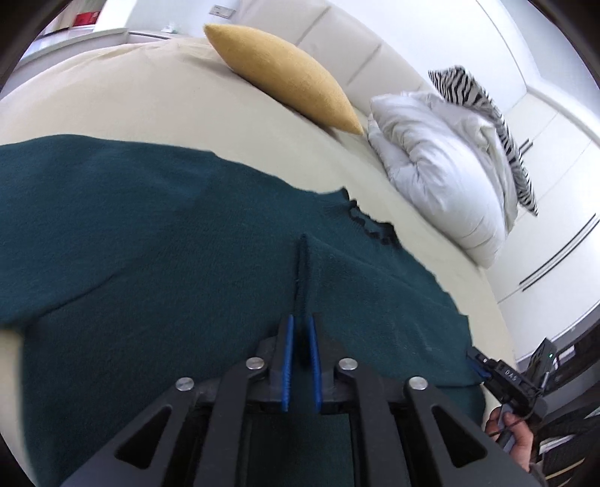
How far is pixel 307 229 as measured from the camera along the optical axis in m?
0.186

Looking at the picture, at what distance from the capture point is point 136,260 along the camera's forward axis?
0.087 meters

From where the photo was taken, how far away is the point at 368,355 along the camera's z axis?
0.148 meters

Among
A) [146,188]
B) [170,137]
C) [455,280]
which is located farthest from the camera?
[455,280]

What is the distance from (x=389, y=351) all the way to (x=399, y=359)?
0.013 metres

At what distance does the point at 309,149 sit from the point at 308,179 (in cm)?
9.3

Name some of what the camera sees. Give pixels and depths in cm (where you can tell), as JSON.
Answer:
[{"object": "mustard pillow", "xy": [284, 75], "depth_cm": 34.5}, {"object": "beige bed", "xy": [149, 100], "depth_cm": 16.2}, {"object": "zebra cushion", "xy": [483, 100]}, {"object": "dark teal sweater", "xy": [168, 244], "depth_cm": 10.3}, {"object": "white duvet", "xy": [443, 168], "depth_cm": 42.4}]

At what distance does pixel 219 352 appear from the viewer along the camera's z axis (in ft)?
0.313

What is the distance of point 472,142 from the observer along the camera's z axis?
43.3 centimetres

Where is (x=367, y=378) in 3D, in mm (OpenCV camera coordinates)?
(23, 41, 68)

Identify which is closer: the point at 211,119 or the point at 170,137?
the point at 170,137

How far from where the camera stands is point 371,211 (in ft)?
1.015

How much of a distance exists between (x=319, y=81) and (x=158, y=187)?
0.434 metres

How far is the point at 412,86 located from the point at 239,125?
1687 millimetres

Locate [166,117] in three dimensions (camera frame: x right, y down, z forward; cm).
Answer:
(-13.0, -13.7, 16.4)

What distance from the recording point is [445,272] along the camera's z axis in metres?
0.385

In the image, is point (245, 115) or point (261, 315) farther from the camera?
point (245, 115)

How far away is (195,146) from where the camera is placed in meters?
0.167
